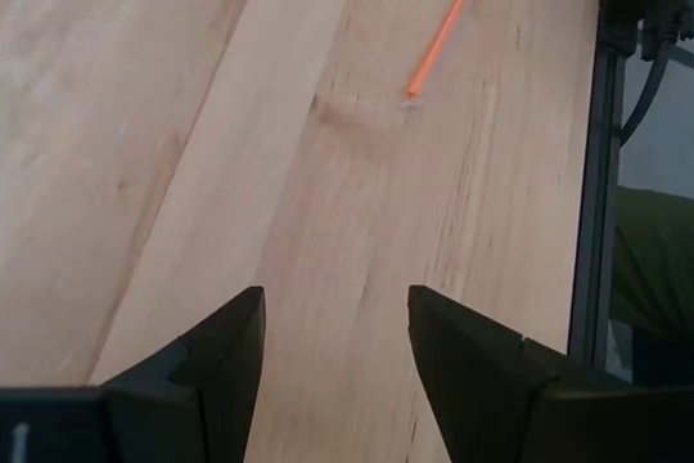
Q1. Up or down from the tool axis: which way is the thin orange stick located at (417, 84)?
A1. Up

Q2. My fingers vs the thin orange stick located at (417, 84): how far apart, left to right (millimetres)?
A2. Right by 49 mm

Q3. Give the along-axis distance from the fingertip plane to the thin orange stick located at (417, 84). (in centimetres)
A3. 13.1 cm

